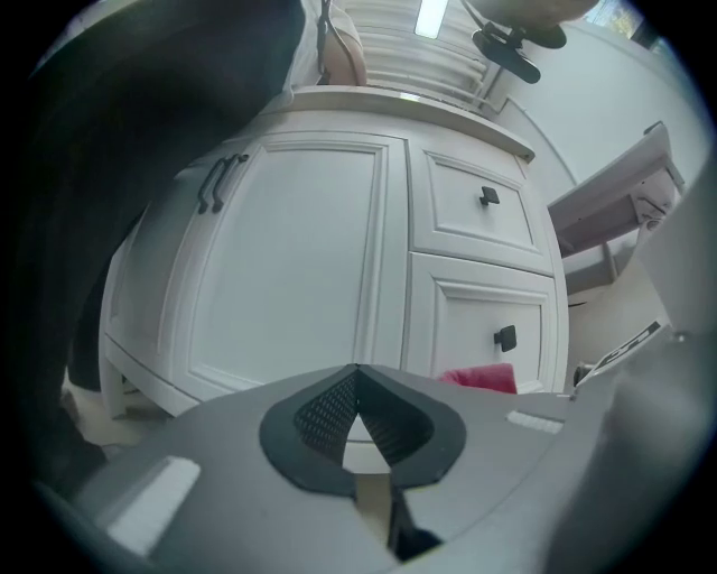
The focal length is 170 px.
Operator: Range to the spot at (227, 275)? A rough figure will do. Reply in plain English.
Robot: In this image, the depth of the spot at (227, 275) is roughly 18 centimeters.
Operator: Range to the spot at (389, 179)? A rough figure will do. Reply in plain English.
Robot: In this image, the depth of the spot at (389, 179) is roughly 22 centimeters.
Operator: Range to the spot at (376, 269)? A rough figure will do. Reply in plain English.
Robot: In this image, the depth of the spot at (376, 269) is roughly 19 centimeters.
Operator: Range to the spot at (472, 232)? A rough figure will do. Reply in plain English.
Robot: In this image, the depth of the spot at (472, 232) is roughly 21 centimeters.
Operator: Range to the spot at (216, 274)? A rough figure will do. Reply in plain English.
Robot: In this image, the depth of the spot at (216, 274) is roughly 18 centimeters.
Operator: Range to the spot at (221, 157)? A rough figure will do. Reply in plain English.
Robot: In this image, the depth of the spot at (221, 157) is roughly 22 centimeters.
